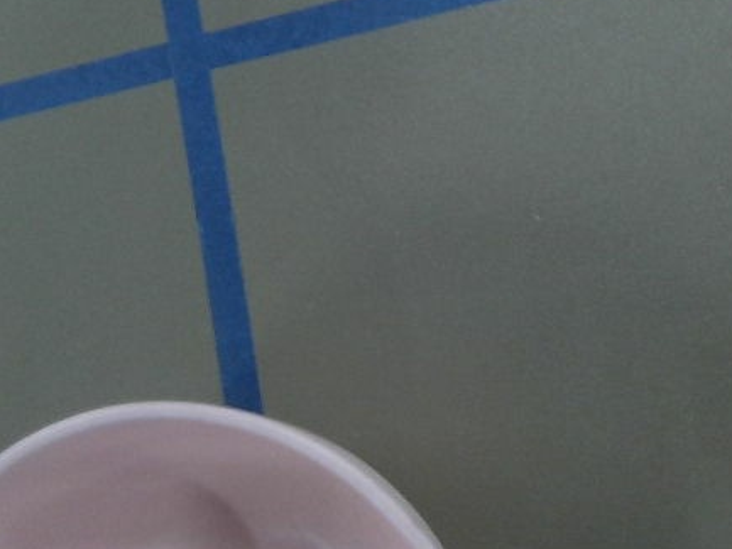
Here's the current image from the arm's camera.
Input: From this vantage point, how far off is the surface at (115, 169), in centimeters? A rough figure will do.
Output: Approximately 22 centimeters.
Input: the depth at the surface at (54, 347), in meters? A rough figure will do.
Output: It's 0.22 meters away.
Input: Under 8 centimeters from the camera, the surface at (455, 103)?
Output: No.
